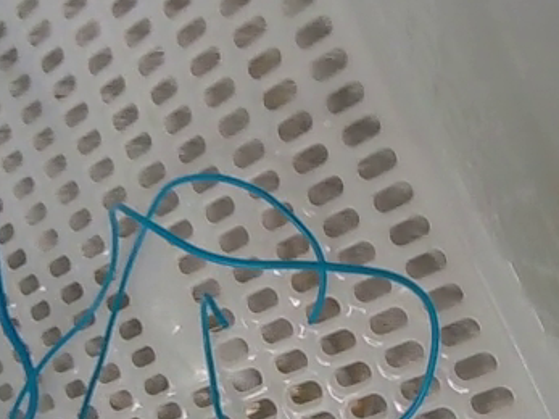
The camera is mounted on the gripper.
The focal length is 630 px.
Relative to point (534, 184), point (366, 332) is further back by 0.022 m.
In camera coordinates, point (232, 2) has a depth of 0.172 m.
Between point (501, 87) and point (268, 91), the one closer to the camera is point (501, 87).
The camera sees point (551, 132) at a depth of 0.140 m.
Measured from the camera, point (390, 203) is 0.159 m away.
